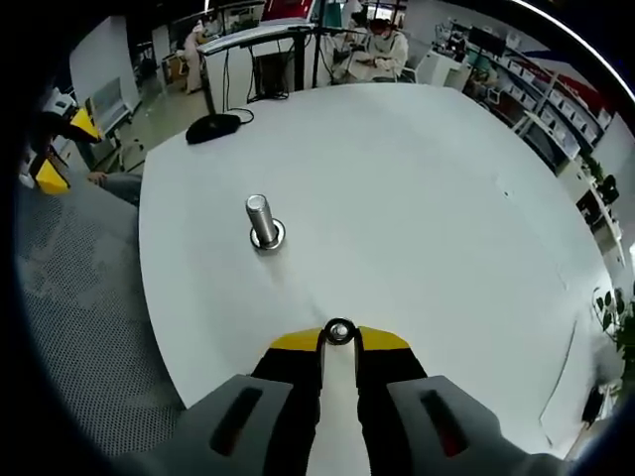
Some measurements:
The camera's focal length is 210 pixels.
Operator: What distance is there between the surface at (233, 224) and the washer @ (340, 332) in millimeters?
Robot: 174 mm
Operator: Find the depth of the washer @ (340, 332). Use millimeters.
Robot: 120 mm
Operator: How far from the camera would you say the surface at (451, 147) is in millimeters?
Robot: 357 mm
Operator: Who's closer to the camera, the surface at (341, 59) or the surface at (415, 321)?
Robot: the surface at (415, 321)
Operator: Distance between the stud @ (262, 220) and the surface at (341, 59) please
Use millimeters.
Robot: 2278 mm
